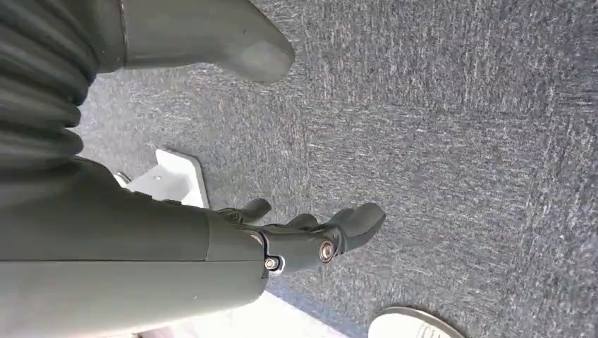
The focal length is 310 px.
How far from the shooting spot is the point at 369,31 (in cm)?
52.0

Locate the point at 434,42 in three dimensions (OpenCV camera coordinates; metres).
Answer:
(0.209, -0.200, 0.471)

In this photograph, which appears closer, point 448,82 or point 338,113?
point 448,82

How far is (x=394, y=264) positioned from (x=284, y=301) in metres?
0.469

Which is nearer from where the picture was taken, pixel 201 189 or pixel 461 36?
pixel 461 36

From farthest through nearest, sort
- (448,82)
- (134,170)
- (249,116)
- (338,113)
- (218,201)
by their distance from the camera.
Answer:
(134,170), (218,201), (249,116), (338,113), (448,82)

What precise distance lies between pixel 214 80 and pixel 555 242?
78.3cm

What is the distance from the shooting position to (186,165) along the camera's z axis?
1010 millimetres

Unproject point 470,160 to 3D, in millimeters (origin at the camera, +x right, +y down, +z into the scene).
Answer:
(288, -19, 511)

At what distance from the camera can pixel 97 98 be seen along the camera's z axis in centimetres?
122.3

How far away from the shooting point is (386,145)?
0.588 m

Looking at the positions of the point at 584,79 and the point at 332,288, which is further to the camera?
the point at 332,288

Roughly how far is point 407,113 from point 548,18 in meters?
0.220

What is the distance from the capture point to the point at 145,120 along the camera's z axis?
42.00 inches

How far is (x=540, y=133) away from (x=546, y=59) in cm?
10.4

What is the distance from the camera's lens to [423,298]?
0.684 m

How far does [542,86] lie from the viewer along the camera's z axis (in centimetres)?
41.8

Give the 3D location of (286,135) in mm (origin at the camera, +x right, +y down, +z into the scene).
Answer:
(-31, -84, 724)

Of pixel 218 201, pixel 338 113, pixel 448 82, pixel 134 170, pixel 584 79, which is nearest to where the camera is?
pixel 584 79

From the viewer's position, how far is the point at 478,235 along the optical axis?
1.820ft

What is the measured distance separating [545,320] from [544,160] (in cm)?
31.5

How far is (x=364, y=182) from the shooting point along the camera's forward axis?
2.139 feet

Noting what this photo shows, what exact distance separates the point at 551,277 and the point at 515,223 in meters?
0.111
